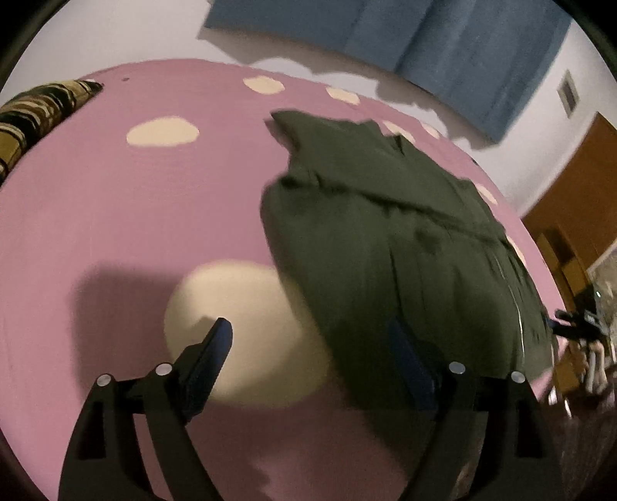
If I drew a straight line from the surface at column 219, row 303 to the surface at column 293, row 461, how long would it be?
109 millimetres
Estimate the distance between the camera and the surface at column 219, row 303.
141 millimetres
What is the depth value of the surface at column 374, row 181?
268 millimetres
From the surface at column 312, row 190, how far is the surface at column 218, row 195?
95 millimetres
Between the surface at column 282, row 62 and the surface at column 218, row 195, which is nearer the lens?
the surface at column 218, row 195
